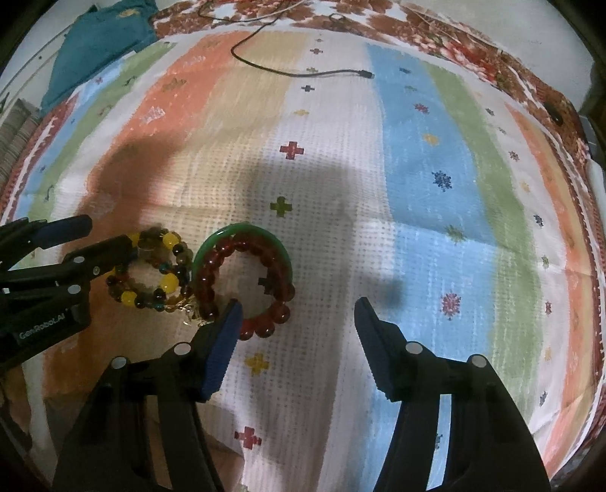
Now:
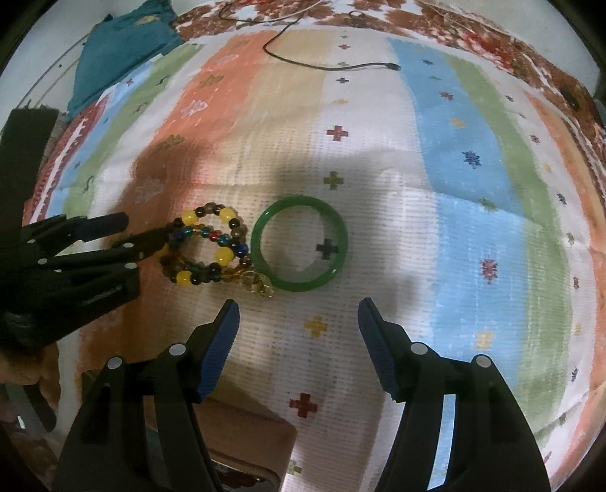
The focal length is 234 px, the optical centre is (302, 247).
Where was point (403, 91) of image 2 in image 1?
[373, 102]
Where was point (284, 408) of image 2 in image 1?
[229, 439]
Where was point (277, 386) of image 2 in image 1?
[221, 418]
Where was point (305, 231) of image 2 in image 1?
[247, 263]
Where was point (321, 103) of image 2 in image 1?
[280, 114]
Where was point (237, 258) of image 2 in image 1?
[179, 288]
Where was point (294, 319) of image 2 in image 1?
[235, 355]
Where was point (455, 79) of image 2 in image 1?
[433, 90]
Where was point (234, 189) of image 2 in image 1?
[180, 212]
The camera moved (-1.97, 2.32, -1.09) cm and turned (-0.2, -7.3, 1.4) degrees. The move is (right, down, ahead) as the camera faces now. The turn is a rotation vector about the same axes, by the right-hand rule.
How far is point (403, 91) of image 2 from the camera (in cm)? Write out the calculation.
Match in image 1: (373, 102)
Lens distortion: too large to triangulate
Estimated depth: about 22.1 cm
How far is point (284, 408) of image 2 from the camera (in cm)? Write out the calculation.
Match in image 1: (229, 439)
Lens distortion: too large to triangulate
Estimated depth: about 13.3 cm
